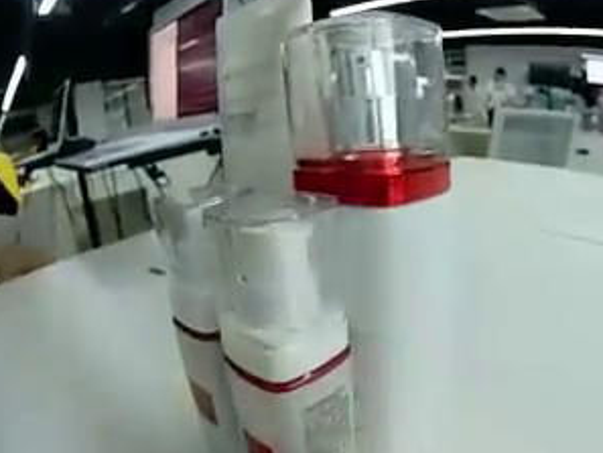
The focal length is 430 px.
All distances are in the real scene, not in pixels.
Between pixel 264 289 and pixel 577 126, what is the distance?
2074 mm

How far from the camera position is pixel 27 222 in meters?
1.53

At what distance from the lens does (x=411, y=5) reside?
4807 millimetres

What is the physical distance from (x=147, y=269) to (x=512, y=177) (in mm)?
731

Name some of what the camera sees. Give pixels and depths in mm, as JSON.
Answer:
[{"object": "tall white tube", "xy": [264, 80], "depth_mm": 139}, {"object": "red-collared bottle", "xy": [366, 110], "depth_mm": 107}]

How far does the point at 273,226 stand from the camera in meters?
0.10

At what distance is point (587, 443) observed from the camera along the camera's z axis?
149 mm

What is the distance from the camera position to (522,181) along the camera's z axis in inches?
30.54

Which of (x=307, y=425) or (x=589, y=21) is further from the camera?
(x=589, y=21)

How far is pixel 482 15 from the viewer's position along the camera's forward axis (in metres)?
4.63

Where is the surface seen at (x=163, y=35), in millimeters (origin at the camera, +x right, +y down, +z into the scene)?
(-297, -424, 837)

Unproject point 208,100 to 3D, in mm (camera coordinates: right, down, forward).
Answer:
(-161, -223, 716)

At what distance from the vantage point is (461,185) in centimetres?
75.4

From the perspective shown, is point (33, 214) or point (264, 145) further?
point (33, 214)

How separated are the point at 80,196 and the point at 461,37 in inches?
195.46

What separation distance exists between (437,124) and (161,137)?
26.37 inches

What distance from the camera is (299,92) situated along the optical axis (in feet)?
0.39
